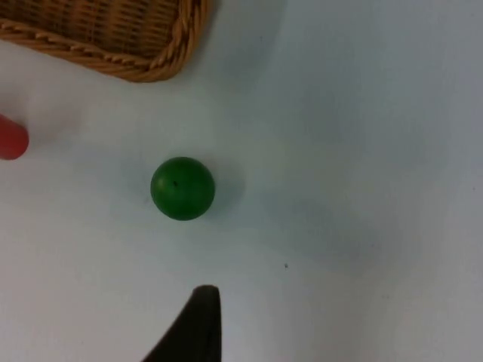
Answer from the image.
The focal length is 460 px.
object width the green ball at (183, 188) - 45 millimeters
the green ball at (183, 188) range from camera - 307 millimeters
